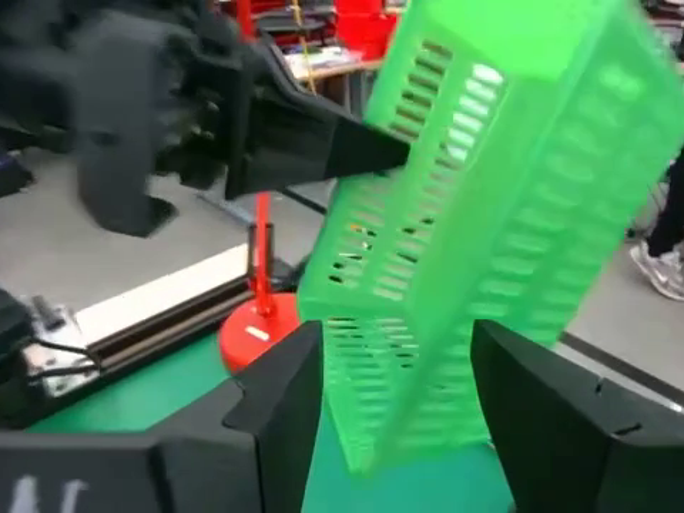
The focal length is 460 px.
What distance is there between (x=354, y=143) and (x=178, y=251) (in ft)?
7.98

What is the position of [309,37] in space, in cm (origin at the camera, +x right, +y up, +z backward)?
(-22.5, 154.6, -324.5)

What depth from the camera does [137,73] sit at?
0.11m

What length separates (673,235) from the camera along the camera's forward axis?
2.06 metres

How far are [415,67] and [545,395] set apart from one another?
163 mm

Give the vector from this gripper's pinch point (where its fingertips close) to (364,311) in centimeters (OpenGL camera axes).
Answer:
(-0.2, -0.9, -12.5)

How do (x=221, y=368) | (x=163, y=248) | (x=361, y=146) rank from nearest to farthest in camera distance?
(x=361, y=146), (x=221, y=368), (x=163, y=248)

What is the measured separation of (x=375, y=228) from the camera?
220mm

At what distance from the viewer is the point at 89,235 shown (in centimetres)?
267.7

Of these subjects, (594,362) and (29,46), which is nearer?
(29,46)

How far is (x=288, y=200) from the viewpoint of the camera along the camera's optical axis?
2.91 m

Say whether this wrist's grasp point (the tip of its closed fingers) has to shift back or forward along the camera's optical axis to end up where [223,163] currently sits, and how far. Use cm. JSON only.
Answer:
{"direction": "forward", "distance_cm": 6.7}

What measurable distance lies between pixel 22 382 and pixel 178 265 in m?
1.88

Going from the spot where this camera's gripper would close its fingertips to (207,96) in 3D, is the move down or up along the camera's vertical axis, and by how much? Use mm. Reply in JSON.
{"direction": "up", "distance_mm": 75}

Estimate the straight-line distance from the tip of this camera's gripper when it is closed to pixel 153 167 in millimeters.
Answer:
77

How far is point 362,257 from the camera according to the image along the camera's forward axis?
0.23 m

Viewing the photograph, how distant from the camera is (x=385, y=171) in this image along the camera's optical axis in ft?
0.69

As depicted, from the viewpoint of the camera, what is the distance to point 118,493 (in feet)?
0.12

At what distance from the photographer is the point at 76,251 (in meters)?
2.52

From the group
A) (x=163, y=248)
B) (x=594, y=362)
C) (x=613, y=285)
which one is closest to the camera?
(x=594, y=362)

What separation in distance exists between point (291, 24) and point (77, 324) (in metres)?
3.32

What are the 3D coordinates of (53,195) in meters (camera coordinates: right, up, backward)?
(-2.001, 0.420, -3.211)

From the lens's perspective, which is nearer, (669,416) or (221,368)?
(669,416)

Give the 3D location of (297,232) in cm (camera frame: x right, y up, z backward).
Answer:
(-24.5, 12.9, -253.8)

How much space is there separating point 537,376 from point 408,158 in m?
0.15

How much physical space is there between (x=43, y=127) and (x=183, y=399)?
1.367 feet

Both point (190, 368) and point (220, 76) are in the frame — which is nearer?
point (220, 76)
